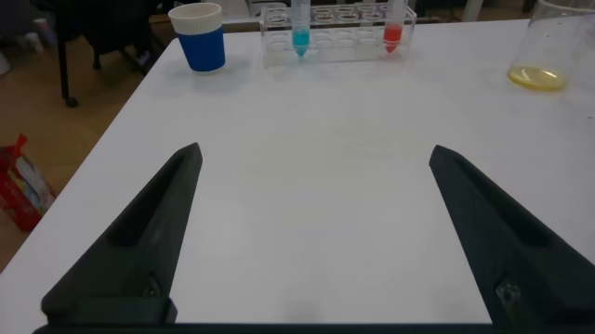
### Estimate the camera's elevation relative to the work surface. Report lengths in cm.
The camera is at 22.3cm.

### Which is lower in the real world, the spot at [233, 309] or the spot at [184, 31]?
It's the spot at [233, 309].

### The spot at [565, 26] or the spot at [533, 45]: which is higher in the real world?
The spot at [565, 26] is higher.

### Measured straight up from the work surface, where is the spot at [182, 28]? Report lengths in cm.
Its height is 7.4cm.

